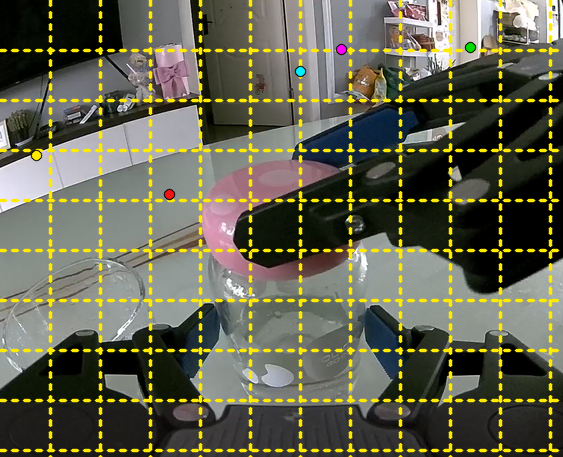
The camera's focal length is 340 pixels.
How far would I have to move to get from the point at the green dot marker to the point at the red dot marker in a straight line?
3.13 m

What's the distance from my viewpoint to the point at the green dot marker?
2.40 m

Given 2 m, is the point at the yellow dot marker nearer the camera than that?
Yes

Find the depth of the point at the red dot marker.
0.45 m

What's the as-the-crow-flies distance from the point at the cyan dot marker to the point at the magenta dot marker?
0.33 m

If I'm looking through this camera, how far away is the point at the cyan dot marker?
2.04 m

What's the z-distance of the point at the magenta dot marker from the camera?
2.00 m

